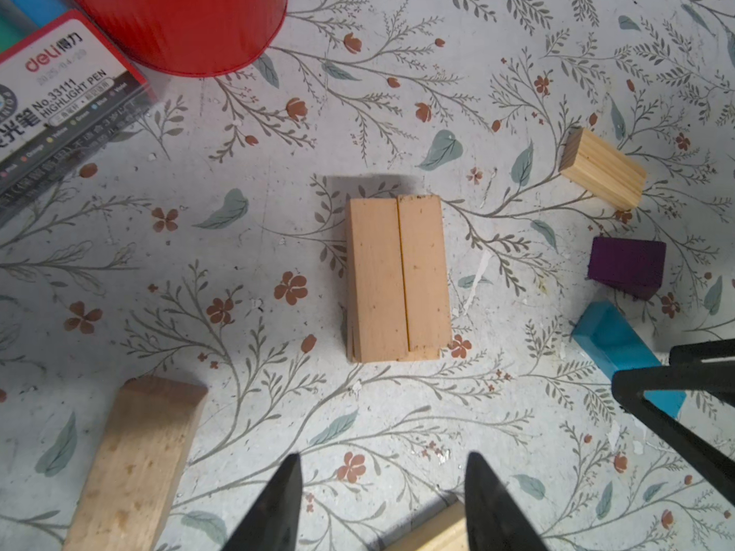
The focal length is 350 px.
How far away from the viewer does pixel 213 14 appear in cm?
15.3

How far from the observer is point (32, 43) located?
15.4cm

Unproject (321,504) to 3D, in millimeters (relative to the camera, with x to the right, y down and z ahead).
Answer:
(-24, 112, 185)

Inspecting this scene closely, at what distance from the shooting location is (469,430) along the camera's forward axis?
0.209 m

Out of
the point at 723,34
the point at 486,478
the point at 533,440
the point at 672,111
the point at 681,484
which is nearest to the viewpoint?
the point at 486,478

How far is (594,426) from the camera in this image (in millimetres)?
231

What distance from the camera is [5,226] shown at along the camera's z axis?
0.533 ft

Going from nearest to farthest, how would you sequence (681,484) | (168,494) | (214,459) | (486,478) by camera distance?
1. (486,478)
2. (168,494)
3. (214,459)
4. (681,484)

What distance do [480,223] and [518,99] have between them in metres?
0.089

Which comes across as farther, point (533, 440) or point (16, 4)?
point (533, 440)

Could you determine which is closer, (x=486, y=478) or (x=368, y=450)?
(x=486, y=478)

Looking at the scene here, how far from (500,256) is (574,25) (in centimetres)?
17.9

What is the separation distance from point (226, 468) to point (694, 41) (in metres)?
0.458

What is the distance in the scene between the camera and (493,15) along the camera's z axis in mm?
236

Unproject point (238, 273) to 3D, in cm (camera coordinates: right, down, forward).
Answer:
(-6.6, -0.1, 18.4)

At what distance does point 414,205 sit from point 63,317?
171 mm

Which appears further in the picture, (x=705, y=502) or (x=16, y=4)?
(x=705, y=502)

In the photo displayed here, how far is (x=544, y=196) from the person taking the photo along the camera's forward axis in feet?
0.773

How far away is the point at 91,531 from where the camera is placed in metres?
0.137

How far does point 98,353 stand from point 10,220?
67mm

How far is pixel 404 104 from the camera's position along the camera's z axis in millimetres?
215

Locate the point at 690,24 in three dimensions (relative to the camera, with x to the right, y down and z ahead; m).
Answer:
(0.277, -0.201, 0.286)

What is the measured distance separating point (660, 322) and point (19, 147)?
0.387 m
